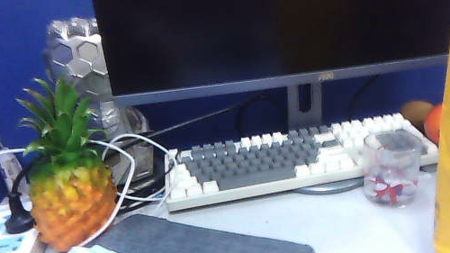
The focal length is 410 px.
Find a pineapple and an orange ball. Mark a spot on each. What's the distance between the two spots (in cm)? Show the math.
Pineapple: pixel (71, 192), depth ≈ 49.8 cm
Orange ball: pixel (433, 118), depth ≈ 68.0 cm
Gap across the image ≈ 52.4 cm
Depth gap = 68.0 − 49.8 = 18.2 cm
Total distance = √(gap across the image² + depth gap²) = √(52.4² + 18.2²) = 55.5 cm
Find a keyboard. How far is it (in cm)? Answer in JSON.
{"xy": [220, 172], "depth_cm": 63.4}
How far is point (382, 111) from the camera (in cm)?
81.0
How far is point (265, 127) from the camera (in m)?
0.787
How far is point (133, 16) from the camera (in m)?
0.530
